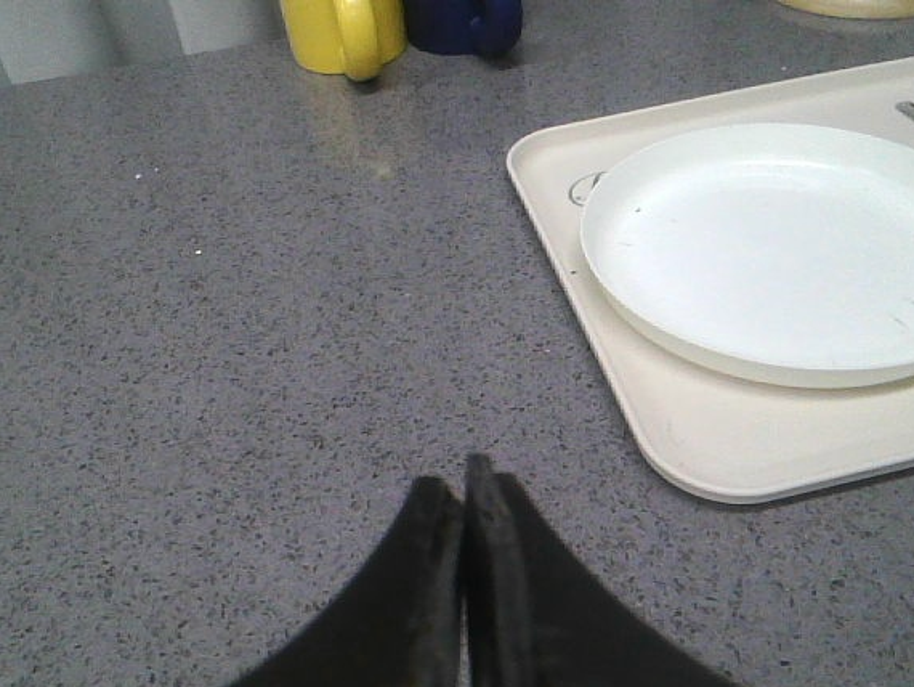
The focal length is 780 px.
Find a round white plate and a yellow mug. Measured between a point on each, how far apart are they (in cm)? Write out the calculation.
Round white plate: pixel (778, 252), depth ≈ 36.9 cm
Yellow mug: pixel (348, 39), depth ≈ 52.1 cm
Difference in the image plane ≈ 27.3 cm
Depth difference = 52.1 − 36.9 = 15.2 cm
Distance = √(difference in the image plane² + depth difference²) = √(27.3² + 15.2²) = 31.2 cm
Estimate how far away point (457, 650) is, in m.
0.087
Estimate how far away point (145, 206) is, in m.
0.465
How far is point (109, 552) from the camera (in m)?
0.288
